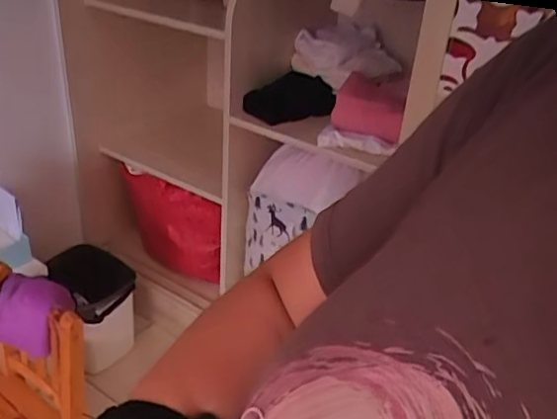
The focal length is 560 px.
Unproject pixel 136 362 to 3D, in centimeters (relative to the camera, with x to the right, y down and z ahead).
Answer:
(-40.1, 43.2, 159.7)

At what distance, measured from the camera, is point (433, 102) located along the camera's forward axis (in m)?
0.95

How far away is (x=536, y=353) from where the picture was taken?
172 mm

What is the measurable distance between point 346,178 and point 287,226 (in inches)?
7.01

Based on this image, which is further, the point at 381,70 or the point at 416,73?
the point at 381,70

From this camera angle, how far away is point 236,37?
1.16 meters

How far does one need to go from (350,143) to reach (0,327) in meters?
0.77

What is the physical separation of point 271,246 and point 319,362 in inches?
45.85

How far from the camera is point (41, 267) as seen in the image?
1.21 metres

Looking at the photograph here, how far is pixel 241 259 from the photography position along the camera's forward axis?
1588mm

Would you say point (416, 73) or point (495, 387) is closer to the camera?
point (495, 387)

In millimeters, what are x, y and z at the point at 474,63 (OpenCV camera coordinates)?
(314, -233, 903)

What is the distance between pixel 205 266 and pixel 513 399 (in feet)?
4.68

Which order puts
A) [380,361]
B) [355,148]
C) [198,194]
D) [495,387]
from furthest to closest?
[198,194]
[355,148]
[380,361]
[495,387]

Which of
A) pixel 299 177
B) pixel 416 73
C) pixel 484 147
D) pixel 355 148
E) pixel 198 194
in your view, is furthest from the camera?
pixel 198 194

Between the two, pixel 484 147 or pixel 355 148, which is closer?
pixel 484 147

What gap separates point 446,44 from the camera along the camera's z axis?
90.7 centimetres

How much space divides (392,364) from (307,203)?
110.9cm

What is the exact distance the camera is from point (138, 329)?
1.60 m

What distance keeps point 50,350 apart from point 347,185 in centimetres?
70.2

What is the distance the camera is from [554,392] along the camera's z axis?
0.535 ft

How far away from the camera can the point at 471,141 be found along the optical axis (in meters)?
0.25

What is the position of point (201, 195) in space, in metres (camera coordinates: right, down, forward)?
(-0.202, -0.038, 1.487)
